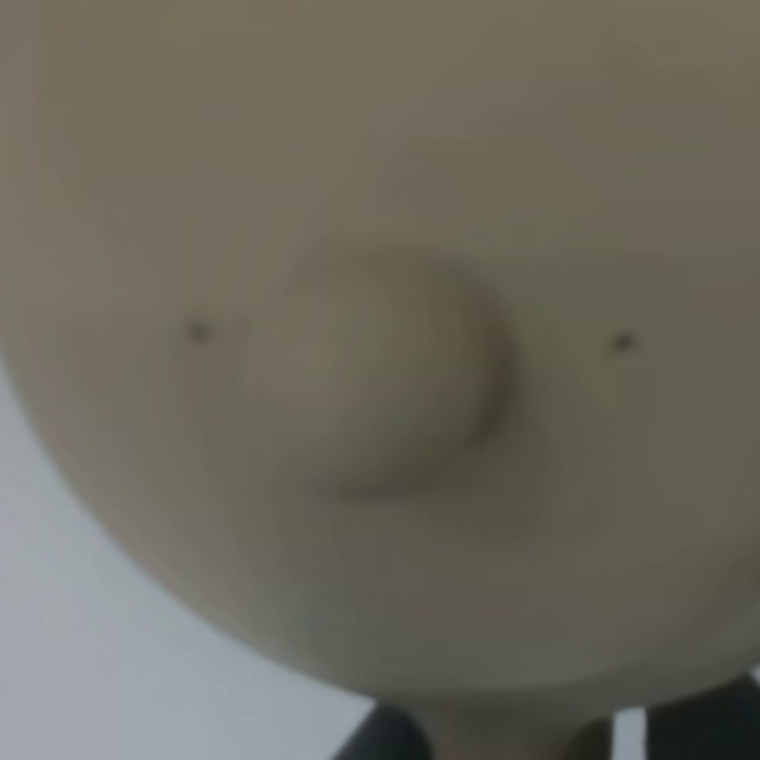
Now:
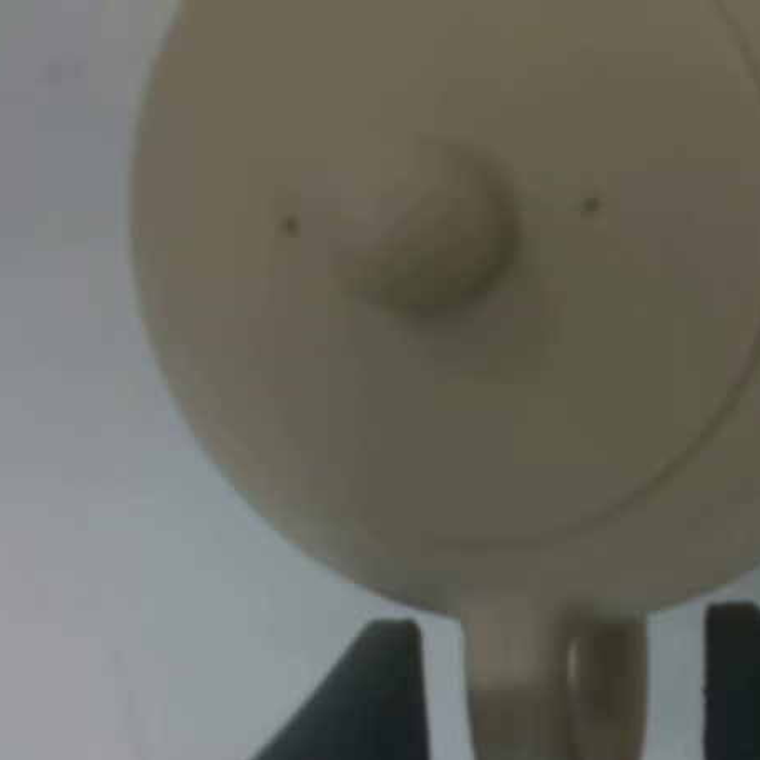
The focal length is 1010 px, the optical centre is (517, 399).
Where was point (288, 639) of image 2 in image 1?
[170, 597]
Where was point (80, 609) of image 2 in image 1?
out of view
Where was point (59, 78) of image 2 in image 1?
out of view
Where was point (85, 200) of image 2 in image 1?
out of view
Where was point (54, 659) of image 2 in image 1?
out of view
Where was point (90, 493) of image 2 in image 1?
out of view
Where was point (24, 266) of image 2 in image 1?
out of view
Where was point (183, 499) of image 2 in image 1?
[35, 453]
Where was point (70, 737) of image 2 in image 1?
out of view
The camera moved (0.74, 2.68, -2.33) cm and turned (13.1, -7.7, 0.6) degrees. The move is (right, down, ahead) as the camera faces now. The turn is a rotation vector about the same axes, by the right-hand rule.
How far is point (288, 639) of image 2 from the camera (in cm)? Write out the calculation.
Same point in image 1: (170, 597)
Lens distortion: small
Corrected for the turn = (170, 597) rotated by (-13.1, 7.7, -0.6) degrees = (300, 843)
Parallax in y = 843 - 639 = 204 px
Pixels from centre = 843 - 399 = 444 px
Depth = (focal length · move down - pixels from centre · move ahead) / parallax = (1010 · 2.68 - 444 · (-2.33)) / 204 = (2706.8 - (-1034.52)) / 204 = 3741.32 / 204 = 18.3 cm
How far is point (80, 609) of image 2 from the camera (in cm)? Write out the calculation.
Same point in image 1: out of view, so can't triangulate
Depth ≈ 19.0 cm
